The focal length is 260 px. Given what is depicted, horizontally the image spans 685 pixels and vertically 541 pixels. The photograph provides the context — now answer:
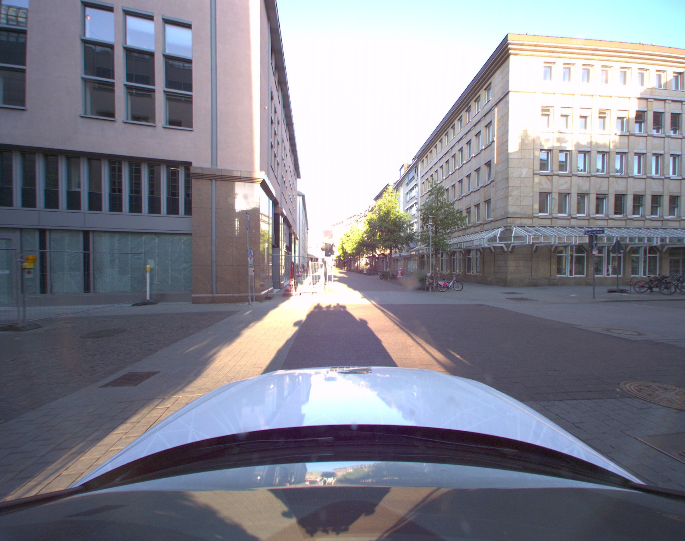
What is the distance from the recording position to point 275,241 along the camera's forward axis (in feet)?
57.5

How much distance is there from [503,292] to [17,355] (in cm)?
1881

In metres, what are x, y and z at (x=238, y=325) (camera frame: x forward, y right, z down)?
(6.95, -2.96, 1.51)

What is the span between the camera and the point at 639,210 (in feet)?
63.0

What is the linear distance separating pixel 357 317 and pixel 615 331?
6.31 metres

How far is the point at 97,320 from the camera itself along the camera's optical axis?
7.42 meters

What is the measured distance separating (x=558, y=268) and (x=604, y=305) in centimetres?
1093

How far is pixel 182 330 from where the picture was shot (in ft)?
21.1

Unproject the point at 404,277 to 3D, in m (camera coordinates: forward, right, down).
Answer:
(35.24, 7.87, 1.18)

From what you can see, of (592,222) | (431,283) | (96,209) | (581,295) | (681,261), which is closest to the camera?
(96,209)

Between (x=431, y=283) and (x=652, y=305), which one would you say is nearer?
(x=652, y=305)

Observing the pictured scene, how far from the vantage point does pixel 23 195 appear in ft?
30.6

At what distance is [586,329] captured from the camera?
249 inches

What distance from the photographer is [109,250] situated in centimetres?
1008

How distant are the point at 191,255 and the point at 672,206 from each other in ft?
107

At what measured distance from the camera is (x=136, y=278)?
33.7ft

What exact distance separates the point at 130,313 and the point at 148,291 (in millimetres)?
1804

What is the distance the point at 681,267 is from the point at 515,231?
53.3 feet

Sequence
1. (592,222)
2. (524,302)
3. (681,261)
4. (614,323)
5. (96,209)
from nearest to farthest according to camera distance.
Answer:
(614,323) < (96,209) < (524,302) < (592,222) < (681,261)

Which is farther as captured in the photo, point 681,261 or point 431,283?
point 681,261

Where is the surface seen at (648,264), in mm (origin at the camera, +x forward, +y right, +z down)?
(19020, 22338, -363)

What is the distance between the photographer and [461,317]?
7.87 metres

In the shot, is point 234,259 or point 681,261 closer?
point 234,259
